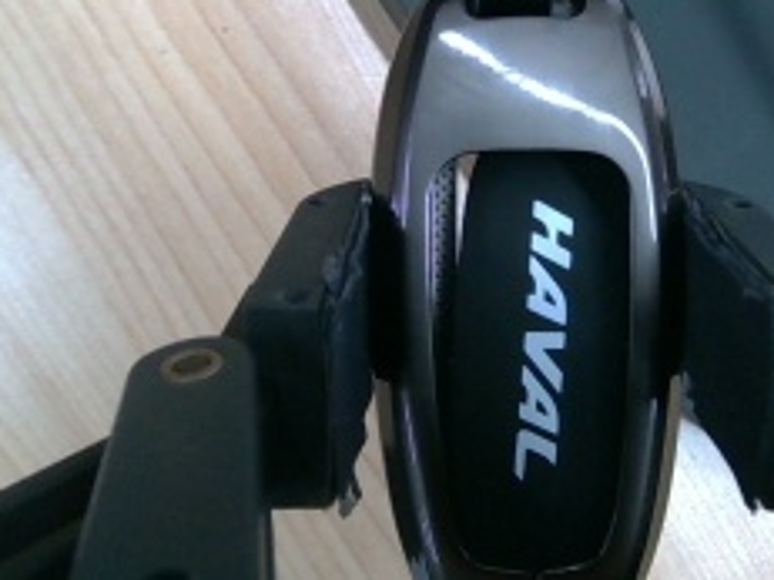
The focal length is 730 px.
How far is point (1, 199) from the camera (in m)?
0.201
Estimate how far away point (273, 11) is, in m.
0.210
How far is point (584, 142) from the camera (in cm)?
8.6
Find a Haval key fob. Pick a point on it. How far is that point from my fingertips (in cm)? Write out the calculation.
Where the fingertips would meet: at (518, 239), depth ≈ 11.2 cm
Haval key fob: at (524, 159), depth ≈ 8.7 cm
Ahead = object depth - fingertip depth = 8.7 - 11.2 = -2.5 cm
Right of the fingertips ≈ -0.1 cm
Down from the fingertips ≈ -1.1 cm
Straight-line distance = √(ahead² + right² + down²) = √((-2.5)² + (-0.1)² + (-1.1)²) = 2.7 cm
